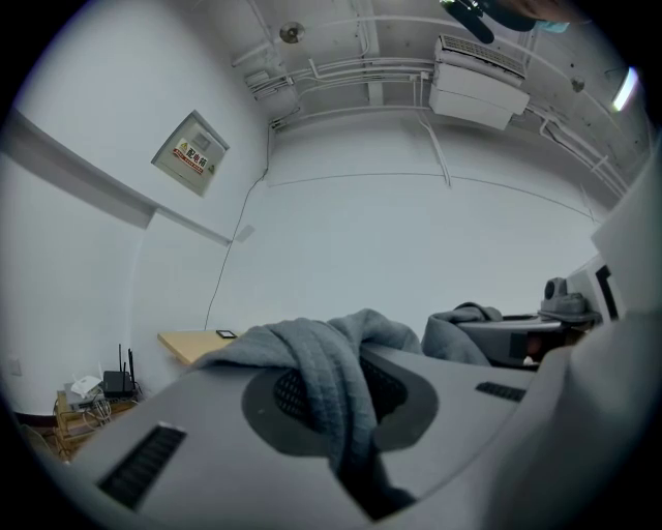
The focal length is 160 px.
From where the picture was taken, the spot at pixel <368, 243> is about 1.00 m away.
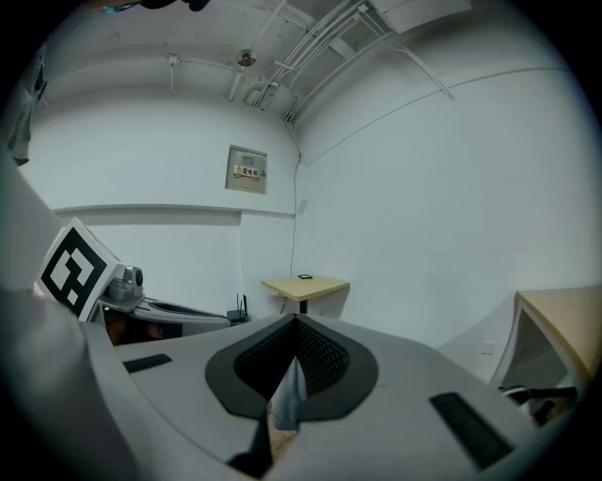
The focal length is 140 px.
From where the picture was taken, the spot at pixel <232, 221> is about 1.36 m away.
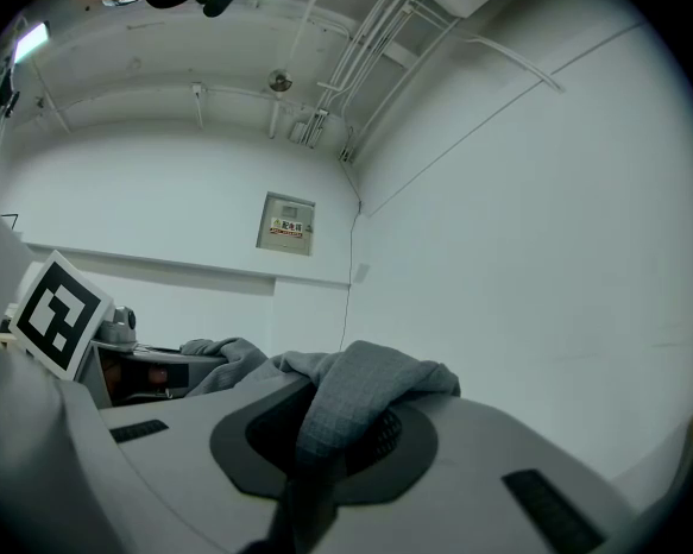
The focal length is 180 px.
From where the picture was taken, the spot at pixel <190, 148> is about 1.08 m away.
